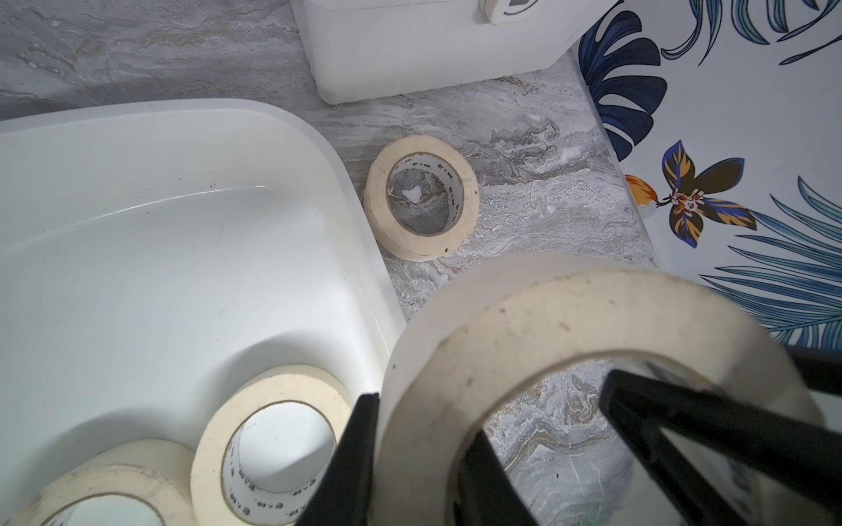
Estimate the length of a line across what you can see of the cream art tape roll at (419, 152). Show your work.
Physical size ~ 11.2 cm
Edges: (397, 140), (444, 253)
Size in pixels = sqrt((444 - 397)**2 + (253 - 140)**2) = 122 px
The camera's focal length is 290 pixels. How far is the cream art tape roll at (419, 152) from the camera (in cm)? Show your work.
Depth = focal length * physical size / size in pixels = 290 * 11.2 / 122 = 26.6 cm
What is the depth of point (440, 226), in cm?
31.9
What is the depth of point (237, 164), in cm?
25.1
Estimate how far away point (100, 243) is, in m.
0.239
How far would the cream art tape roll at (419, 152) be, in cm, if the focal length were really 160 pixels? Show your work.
Depth = focal length * physical size / size in pixels = 160 * 11.2 / 122 = 14.7 cm
